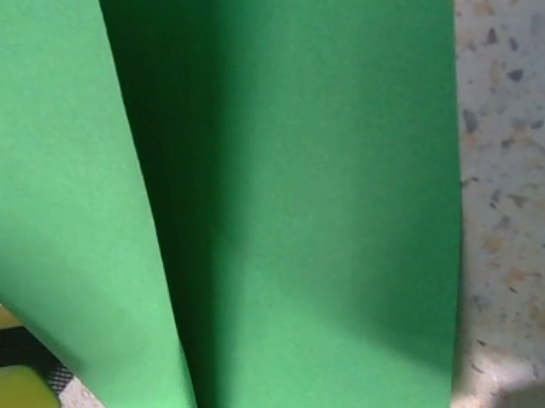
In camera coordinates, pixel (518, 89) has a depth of 0.069 m.
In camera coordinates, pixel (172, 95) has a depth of 0.114 m.
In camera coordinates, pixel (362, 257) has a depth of 0.096 m.
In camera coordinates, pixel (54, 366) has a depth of 0.159 m.
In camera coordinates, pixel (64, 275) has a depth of 0.134 m.
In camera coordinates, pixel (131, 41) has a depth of 0.116 m.
